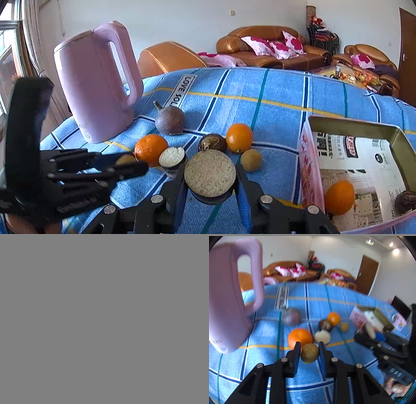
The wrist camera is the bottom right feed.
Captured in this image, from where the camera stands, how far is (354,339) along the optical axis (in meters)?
0.127

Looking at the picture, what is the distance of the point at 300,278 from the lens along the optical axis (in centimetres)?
202.2

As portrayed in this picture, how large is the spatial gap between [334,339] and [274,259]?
2768 mm

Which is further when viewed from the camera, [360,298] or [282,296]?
[360,298]

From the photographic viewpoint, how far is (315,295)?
27.3 cm

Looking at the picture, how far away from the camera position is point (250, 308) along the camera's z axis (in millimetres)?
142

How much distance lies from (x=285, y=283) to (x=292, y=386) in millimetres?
304

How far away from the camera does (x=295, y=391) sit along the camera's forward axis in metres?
0.090

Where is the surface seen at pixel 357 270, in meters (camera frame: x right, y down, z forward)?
(2.196, -2.420, 3.024)

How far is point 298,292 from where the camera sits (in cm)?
25.9

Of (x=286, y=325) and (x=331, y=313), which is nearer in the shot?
(x=286, y=325)

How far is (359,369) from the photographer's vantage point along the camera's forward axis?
0.198 feet

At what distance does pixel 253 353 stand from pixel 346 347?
20.2 centimetres

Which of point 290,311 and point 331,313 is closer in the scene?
point 290,311

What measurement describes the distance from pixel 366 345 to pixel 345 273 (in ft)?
12.748

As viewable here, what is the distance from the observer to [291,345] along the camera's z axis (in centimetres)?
13.4

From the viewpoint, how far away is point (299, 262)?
8.631ft

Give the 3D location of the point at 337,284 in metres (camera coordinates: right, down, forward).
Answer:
(0.600, -0.873, 1.799)

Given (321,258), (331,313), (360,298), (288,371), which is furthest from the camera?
(321,258)

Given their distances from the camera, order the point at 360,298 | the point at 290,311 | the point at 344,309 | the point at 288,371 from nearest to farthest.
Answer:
the point at 288,371, the point at 290,311, the point at 344,309, the point at 360,298

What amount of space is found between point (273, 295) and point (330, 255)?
432.6 cm

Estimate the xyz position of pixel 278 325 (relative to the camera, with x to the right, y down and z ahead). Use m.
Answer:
(-0.081, 0.012, 0.185)

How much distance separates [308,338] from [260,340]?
0.342 feet
